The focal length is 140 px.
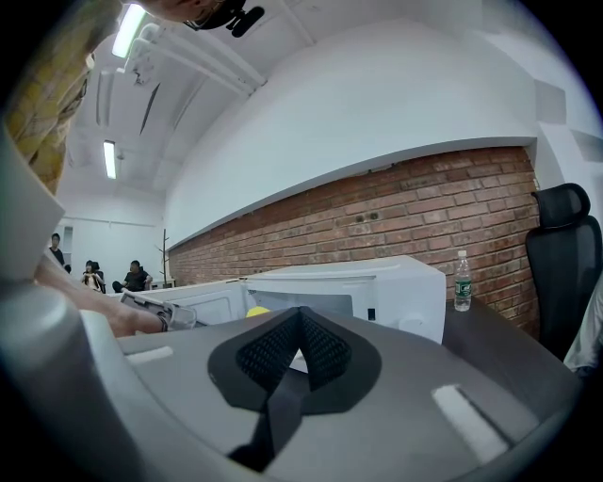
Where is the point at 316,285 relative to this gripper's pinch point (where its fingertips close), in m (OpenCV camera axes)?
(0.032, 0.035, 0.151)

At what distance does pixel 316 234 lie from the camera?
2.617ft

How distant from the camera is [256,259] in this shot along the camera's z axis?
3.419 ft

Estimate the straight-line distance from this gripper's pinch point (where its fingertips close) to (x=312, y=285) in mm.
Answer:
162

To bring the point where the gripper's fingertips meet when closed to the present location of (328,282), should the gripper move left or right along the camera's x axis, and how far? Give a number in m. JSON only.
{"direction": "right", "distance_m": 0.053}

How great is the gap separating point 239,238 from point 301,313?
1.189m

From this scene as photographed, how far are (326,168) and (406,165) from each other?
0.401m

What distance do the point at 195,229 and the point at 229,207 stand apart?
77.6cm

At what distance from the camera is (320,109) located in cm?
66.3

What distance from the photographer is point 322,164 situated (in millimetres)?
655

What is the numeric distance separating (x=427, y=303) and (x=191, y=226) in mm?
2069

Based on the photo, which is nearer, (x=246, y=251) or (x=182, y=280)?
(x=246, y=251)

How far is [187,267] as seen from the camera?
1.910m

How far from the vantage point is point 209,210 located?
1.238 metres

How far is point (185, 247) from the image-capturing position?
2003 mm

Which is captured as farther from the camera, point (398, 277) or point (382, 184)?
point (382, 184)

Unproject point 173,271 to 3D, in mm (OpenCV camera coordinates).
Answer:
(-2891, 741, 2512)

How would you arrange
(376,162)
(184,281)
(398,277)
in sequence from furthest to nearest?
(184,281) > (376,162) > (398,277)

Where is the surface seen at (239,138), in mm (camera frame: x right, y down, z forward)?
(-560, -893, 1057)

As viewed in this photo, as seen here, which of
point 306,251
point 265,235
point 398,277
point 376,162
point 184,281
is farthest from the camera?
point 184,281

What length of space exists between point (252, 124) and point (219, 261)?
1.331 meters

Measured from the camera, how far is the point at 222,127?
1.293m

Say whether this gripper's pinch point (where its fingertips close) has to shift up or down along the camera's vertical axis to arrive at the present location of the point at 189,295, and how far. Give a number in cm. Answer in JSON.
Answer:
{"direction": "down", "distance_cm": 7.1}

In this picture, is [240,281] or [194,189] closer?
[240,281]

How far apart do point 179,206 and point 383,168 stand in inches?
110.14

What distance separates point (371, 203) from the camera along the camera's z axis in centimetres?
64.8

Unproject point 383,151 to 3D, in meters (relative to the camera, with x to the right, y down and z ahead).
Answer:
(0.351, -0.379, 0.508)
